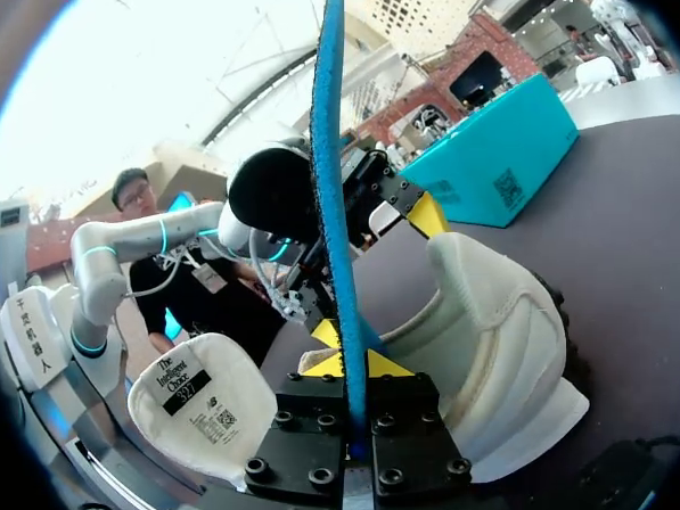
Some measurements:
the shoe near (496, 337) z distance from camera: 6.5 centimeters
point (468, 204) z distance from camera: 32.4 centimeters
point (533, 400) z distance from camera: 6.2 centimeters
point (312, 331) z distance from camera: 17.1 centimeters
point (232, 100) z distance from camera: 548.1 centimeters
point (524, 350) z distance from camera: 6.4 centimeters
